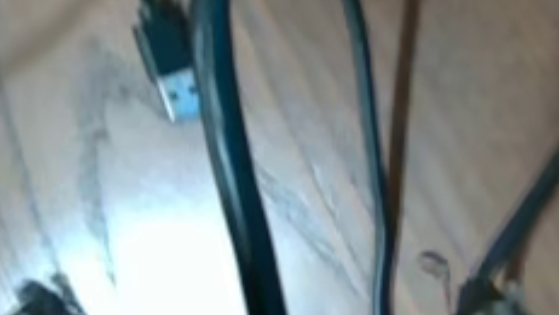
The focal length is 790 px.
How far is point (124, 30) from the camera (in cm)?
24.3
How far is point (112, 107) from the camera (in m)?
0.244
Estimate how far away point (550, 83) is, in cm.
20.7
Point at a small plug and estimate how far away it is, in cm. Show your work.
Pixel: (165, 27)
Opposite edges: (157, 8), (176, 123)
Size in pixels = sqrt((176 - 157)^2 + (123 - 8)^2) = 117 px
Real size: about 3.5 cm
Distance from the camera = focal length * real size / size in pixels = 790 * 3.5 / 117 = 23.6 cm
